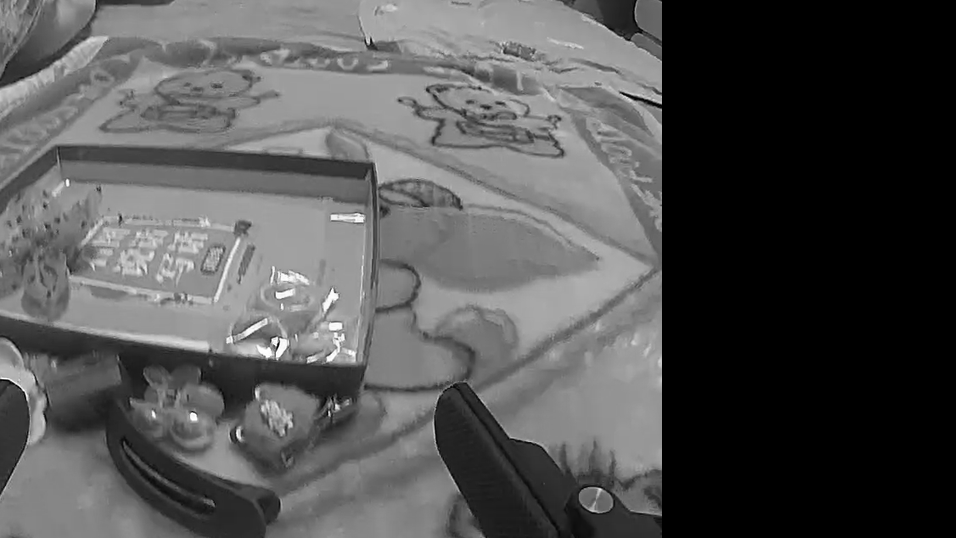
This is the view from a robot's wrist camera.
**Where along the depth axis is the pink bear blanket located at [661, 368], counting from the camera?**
315 mm.

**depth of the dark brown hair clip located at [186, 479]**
208 mm.

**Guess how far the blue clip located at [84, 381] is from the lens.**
241 mm.

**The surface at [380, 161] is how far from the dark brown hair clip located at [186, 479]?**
381 mm.

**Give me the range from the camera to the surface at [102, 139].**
529 mm.

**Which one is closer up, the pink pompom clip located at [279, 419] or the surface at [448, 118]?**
The pink pompom clip located at [279, 419].

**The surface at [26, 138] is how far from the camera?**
531 mm.

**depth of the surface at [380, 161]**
513 mm.

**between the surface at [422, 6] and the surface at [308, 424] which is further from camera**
The surface at [422, 6].

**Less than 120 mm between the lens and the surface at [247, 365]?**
No.

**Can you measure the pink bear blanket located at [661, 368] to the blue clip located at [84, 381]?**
373 mm.

